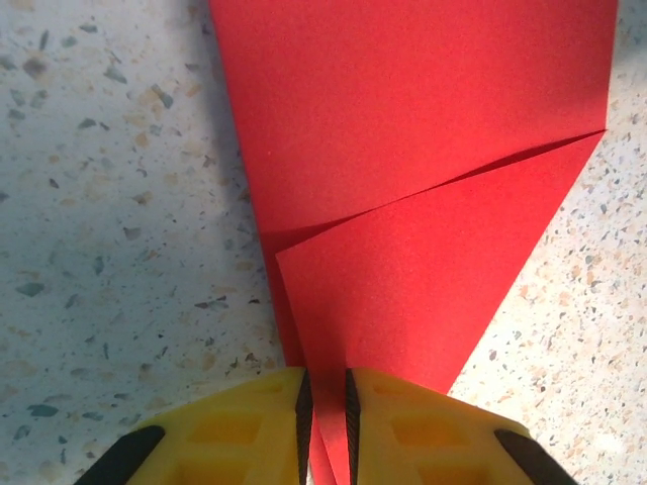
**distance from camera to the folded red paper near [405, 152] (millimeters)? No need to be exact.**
92 millimeters

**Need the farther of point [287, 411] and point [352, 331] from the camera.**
point [352, 331]

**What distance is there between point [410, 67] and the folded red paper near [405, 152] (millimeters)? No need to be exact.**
19 millimeters

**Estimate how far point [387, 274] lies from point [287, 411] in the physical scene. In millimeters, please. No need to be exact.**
42 millimeters

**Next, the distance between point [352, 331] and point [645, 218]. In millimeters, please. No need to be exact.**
105 millimeters

